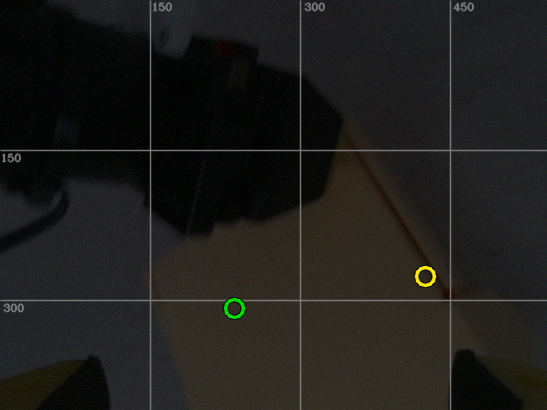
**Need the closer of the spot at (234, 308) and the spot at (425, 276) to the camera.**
the spot at (425, 276)

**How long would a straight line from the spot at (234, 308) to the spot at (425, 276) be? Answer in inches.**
3.9 inches

